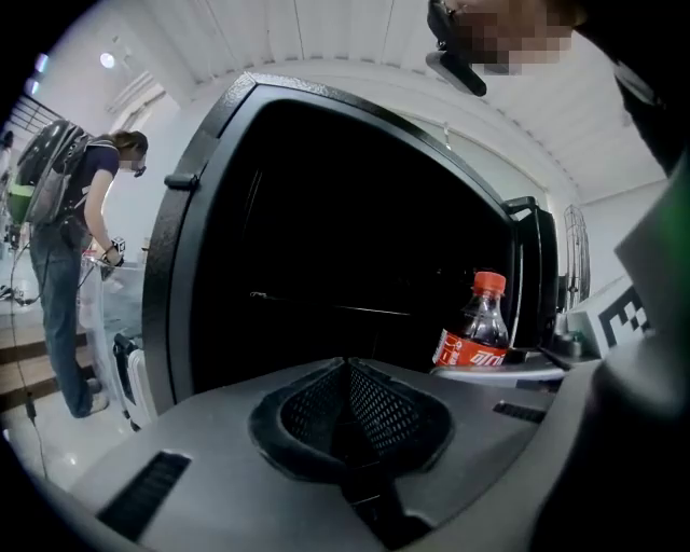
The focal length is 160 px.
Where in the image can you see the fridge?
(206, 217)

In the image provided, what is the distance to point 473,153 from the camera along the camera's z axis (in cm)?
111.8
